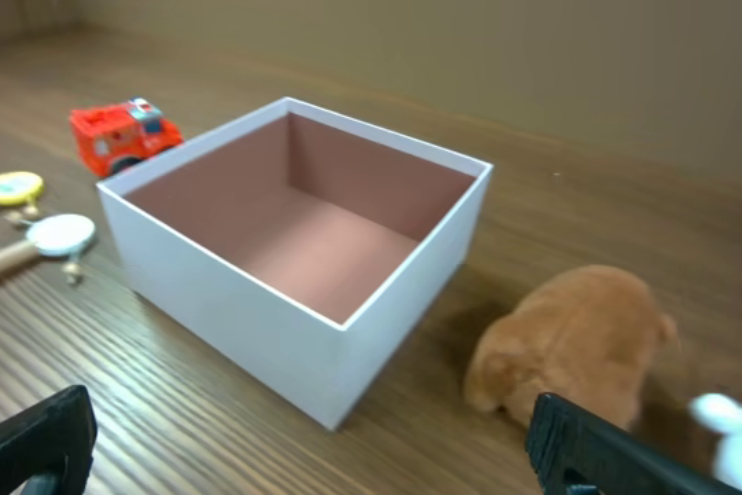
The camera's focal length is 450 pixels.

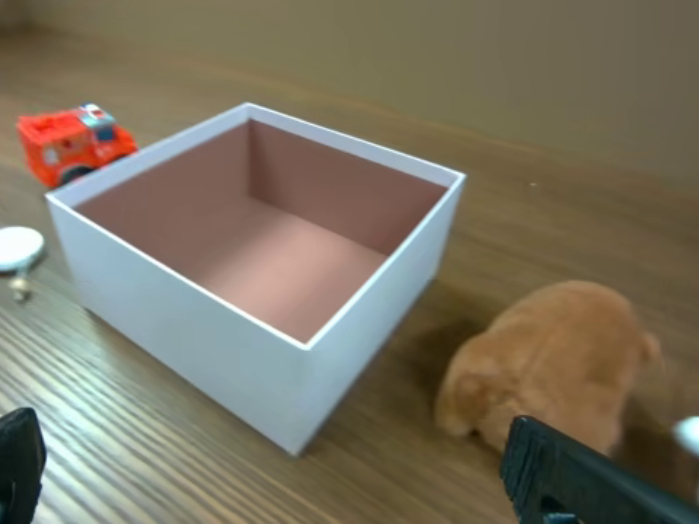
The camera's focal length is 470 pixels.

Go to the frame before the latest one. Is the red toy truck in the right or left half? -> left
